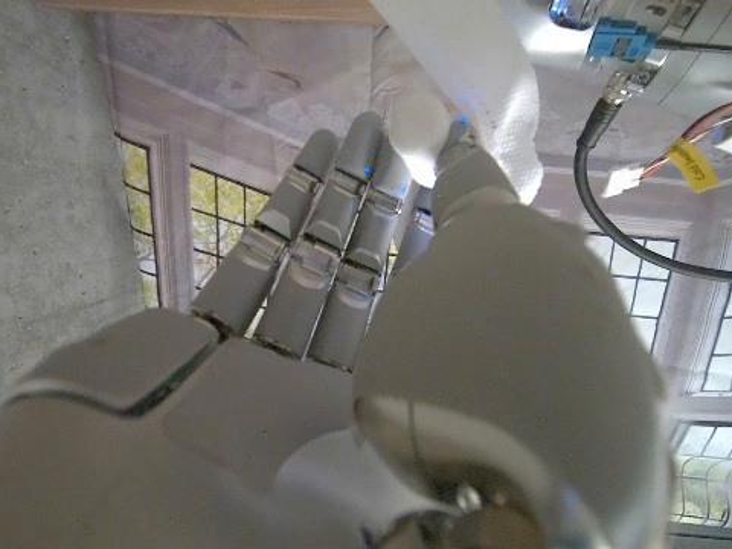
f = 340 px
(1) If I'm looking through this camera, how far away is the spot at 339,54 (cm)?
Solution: 59.9 cm
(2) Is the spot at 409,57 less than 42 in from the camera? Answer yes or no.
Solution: yes
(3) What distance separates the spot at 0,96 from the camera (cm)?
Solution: 50.8 cm
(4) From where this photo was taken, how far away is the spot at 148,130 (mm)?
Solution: 613 mm
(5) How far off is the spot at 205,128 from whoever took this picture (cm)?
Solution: 60.9 cm
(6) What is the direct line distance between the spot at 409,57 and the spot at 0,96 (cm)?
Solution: 66.1 cm
